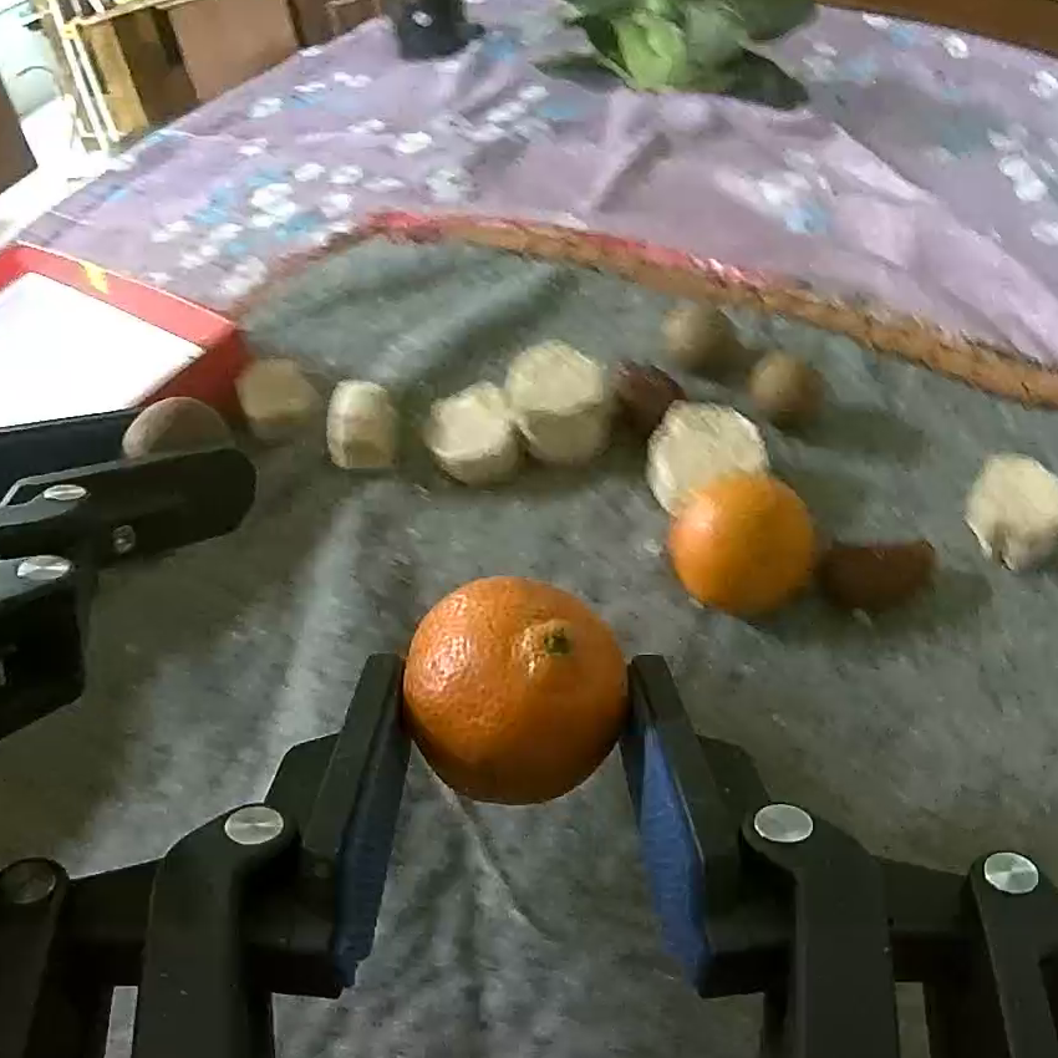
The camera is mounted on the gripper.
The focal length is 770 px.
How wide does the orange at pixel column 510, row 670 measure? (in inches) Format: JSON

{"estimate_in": 1.2}

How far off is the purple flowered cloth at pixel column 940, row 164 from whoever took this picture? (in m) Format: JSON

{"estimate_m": 0.328}

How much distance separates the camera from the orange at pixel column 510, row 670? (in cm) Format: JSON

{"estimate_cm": 10.0}

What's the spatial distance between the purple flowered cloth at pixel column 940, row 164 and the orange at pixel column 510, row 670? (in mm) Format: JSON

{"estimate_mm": 374}

